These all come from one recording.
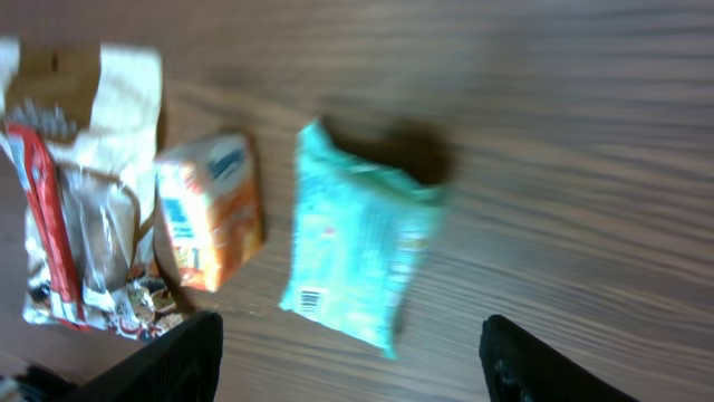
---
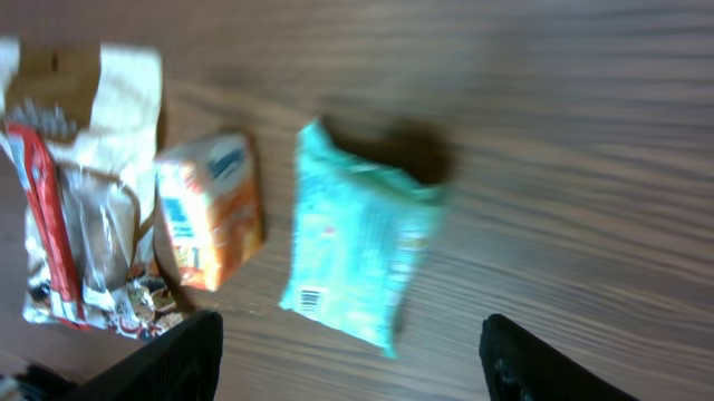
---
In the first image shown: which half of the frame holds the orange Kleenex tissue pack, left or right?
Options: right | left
left

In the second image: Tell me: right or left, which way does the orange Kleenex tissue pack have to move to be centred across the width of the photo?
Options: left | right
right

